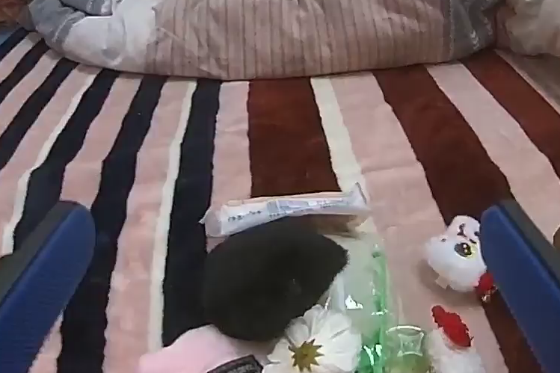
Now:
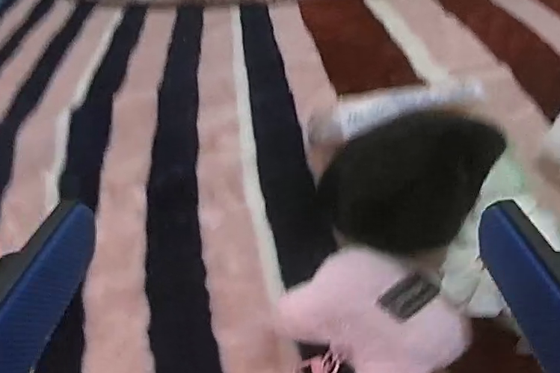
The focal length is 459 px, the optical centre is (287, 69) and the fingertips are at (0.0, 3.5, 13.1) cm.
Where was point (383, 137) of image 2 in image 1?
[244, 242]
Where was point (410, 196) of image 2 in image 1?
[244, 297]
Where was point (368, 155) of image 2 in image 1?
[228, 256]
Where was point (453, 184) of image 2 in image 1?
[285, 293]
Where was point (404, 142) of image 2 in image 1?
[251, 252]
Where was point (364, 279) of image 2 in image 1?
[204, 354]
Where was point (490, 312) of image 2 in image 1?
out of view
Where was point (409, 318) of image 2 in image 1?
out of view
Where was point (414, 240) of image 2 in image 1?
[247, 332]
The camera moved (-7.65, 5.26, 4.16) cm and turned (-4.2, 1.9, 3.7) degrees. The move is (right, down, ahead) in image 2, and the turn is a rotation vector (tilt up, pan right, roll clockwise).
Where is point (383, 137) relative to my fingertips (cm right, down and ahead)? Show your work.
Match in image 1: (244, 242)
Lens distortion: small
With the camera's turn undone = (244, 242) rotated by (4.2, -1.9, -3.7) degrees = (240, 208)
Shift in x = 240 - 383 = -143 px
Pixels from centre = 240 - 287 = -47 px
Depth = (focal length * move right - pixels from centre * move ahead) / shift = (459 * (-7.65) - (-47) * 4.16) / (-143) = (-3511.35 - (-195.52)) / (-143) = -3315.83 / (-143) = 23.2 cm
Right of the camera ~ 5.0 cm
Down from the camera ~ 3.5 cm
From the fingertips = (right, down, depth) - fingertips = (5.0, 3.5, 23.2) - (0.0, 3.5, 13.1) = (5.0, 0.0, 10.1) cm
Between the fingers? no
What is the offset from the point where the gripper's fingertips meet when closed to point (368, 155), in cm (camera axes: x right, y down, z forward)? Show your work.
Match in image 1: (228, 256)
Lens distortion: noticeable, but triangulation still works here
With the camera's turn undone = (228, 256) rotated by (4.2, -1.9, -3.7) degrees = (225, 222)
Shift in x = 225 - 368 = -143 px
Pixels from centre = 225 - 287 = -62 px
Depth = (focal length * move right - pixels from centre * move ahead) / shift = (459 * (-7.65) - (-62) * 4.16) / (-143) = (-3511.35 - (-257.92)) / (-143) = -3253.43 / (-143) = 22.8 cm
Right of the camera = (x - centre x) * depth / focal length = (368 - 287) * 22.8 / 459 = 4.0 cm
Down from the camera = (y - centre y) * depth / focal length = (155 - 69) * 22.8 / 459 = 4.3 cm
From the fingertips = (right, down, depth) - fingertips = (4.0, 4.3, 22.8) - (0.0, 3.5, 13.1) = (4.0, 0.8, 9.7) cm
Between the fingers? no
